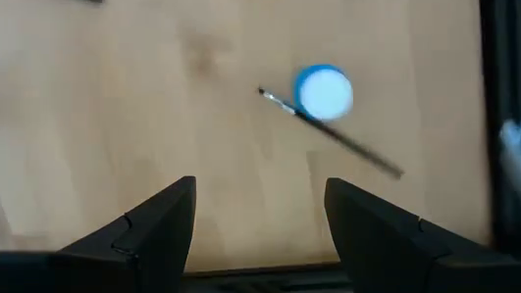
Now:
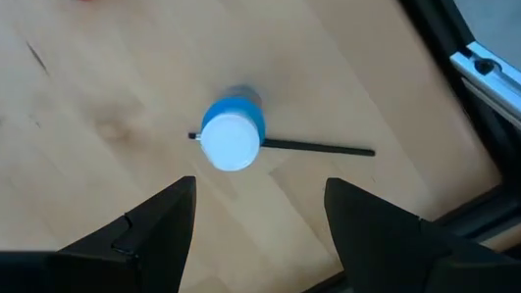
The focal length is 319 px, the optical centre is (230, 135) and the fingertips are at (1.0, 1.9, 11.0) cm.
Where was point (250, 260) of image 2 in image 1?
[253, 221]
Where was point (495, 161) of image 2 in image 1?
[494, 226]
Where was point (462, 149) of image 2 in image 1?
[472, 205]
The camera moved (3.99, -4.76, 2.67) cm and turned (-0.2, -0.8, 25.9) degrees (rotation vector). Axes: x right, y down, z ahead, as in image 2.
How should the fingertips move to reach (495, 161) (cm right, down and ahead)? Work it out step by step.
Match in image 1: (494, 226)
Lens distortion: small
With the camera's turn undone = (494, 226) rotated by (0.2, 0.8, -25.9) degrees = (515, 99)
Shift in y = 99 - 161 = -62 px
Pixels from centre = 99 - 135 = -36 px
Depth = (focal length * move down - pixels from centre * move ahead) / shift = (319 * (-4.76) - (-36) * 2.67) / (-62) = (-1518.44 - (-96.12)) / (-62) = -1422.32 / (-62) = 22.9 cm
Right of the camera ~ 19.4 cm
Down from the camera ~ 1.9 cm
Offset = (right, down, depth) - fingertips = (19.4, 1.9, 22.9) - (1.0, 1.9, 11.0) = (18.4, 0.0, 11.9) cm
Between the fingers? no
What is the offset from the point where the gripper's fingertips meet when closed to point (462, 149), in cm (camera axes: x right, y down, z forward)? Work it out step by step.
Match in image 1: (472, 205)
Lens distortion: small
With the camera's turn undone = (472, 205) rotated by (0.2, 0.8, -25.9) degrees = (485, 90)
Shift in y = 90 - 149 = -59 px
Pixels from centre = 90 - 135 = -45 px
Depth = (focal length * move down - pixels from centre * move ahead) / shift = (319 * (-4.76) - (-45) * 2.67) / (-59) = (-1518.44 - (-120.15)) / (-59) = -1398.29 / (-59) = 23.7 cm
Right of the camera ~ 17.5 cm
Down from the camera ~ 1.0 cm
Offset = (right, down, depth) - fingertips = (17.5, 1.0, 23.7) - (1.0, 1.9, 11.0) = (16.5, -0.9, 12.7) cm
Between the fingers? no
